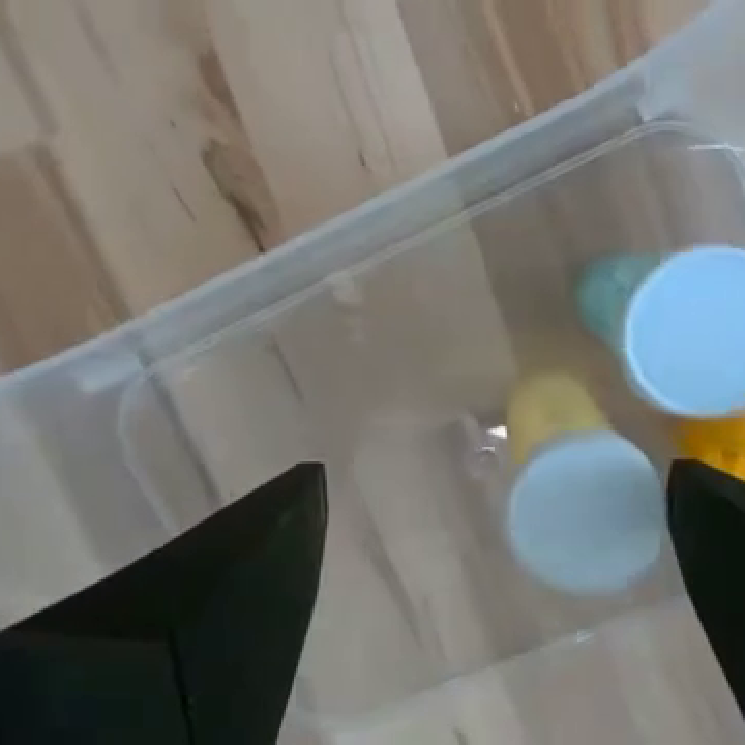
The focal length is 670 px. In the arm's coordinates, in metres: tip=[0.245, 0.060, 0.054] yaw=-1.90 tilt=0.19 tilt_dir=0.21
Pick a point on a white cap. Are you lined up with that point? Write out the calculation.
White cap: pixel (586, 489)
Where the gripper would land: (507, 485)
Error right in the image ≈ 0.013 m
Error up in the image ≈ 0.000 m
Image right, in the arm's axes = (cos(yaw), sin(yaw)) = (cos(-1.90), sin(-1.90)) = (-0.323, -0.946)
Image up, in the arm's axes = (-sin(yaw), cos(yaw)) = (0.946, -0.323)
Move = error right · image right + error up · image up = 0.013 · (-0.323, -0.946) + 0.000 · (0.946, -0.323) = (-0.004, -0.012) m
New position = tip + move = (0.245, 0.060) + (-0.004, -0.012) = (0.241, 0.048) m
Length of the move = √((-0.004)² + (-0.012)²) = 0.013 m
Lined up (within 0.02 m)? 0.013 < 0.02, so yes
